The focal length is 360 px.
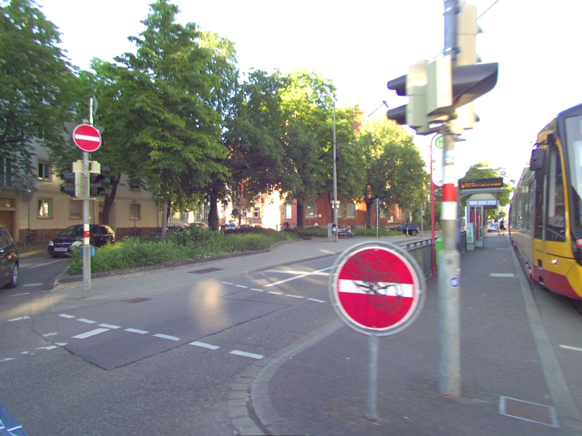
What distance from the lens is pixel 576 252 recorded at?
5.49 meters

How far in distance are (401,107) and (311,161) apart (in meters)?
26.3

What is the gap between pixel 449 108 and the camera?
262 cm

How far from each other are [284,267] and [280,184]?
11.1 meters

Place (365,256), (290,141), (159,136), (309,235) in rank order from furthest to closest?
(309,235)
(290,141)
(365,256)
(159,136)

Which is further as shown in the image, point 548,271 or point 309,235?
point 309,235

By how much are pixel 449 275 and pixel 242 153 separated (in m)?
15.0

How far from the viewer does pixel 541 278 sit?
8042 millimetres

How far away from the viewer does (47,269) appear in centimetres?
1168

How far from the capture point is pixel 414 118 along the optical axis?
2.98 m

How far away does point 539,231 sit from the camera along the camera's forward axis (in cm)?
710

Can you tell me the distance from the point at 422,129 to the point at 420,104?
1.21 ft

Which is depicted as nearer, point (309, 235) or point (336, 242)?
point (336, 242)

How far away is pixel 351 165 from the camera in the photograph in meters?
34.2

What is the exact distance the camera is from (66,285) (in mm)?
8623

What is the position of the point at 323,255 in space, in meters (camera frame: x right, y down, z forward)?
(1.37, 1.57, 15.66)

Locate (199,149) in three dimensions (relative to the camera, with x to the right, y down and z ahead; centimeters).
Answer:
(-372, -271, 1452)

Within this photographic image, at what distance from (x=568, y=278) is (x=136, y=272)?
1005 centimetres

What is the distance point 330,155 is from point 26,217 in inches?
972

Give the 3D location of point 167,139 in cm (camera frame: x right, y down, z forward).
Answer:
(-483, -298, 1391)

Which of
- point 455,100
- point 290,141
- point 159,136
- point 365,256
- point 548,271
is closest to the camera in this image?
point 455,100

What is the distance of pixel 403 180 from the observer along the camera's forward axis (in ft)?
121
